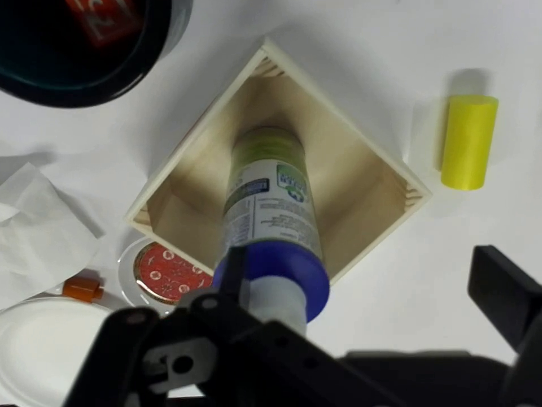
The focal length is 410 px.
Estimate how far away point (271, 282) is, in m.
0.158
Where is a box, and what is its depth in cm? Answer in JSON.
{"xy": [369, 193], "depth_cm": 30.1}
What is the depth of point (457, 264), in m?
0.356
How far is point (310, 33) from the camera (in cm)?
26.4
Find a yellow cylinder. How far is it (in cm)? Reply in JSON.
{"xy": [472, 108], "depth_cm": 26.8}
